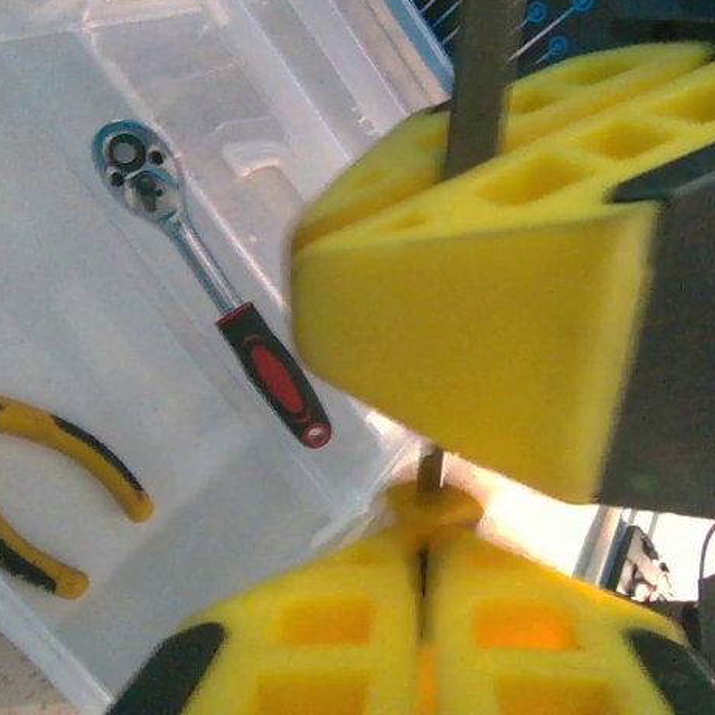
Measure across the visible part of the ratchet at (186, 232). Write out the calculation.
Real span ~ 14.7 cm
Edges: (106, 124), (330, 426)
Span in pixels = sqrt((330 - 106)**2 + (426 - 124)**2) = 376 px
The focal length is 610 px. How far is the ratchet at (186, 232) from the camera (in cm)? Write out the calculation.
Distance = focal length * real span / span in pixels = 610 * 14.7 / 376 = 23.8 cm
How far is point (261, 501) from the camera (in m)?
0.32
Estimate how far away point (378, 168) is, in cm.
8.0
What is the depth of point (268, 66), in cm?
42.7
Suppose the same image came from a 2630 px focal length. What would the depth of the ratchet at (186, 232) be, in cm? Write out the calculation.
Distance = focal length * real span / span in pixels = 2630 * 14.7 / 376 = 102.8 cm
